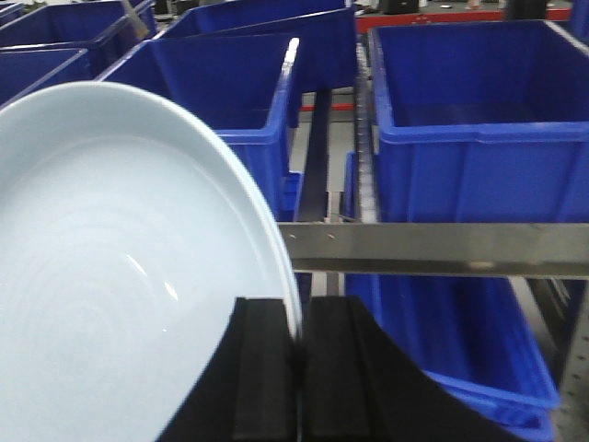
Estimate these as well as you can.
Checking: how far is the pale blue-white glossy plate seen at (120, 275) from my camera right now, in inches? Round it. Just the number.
7
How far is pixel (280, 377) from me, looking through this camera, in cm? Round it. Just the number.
9
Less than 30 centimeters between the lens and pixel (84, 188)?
Yes.
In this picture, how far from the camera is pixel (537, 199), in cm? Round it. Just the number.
59
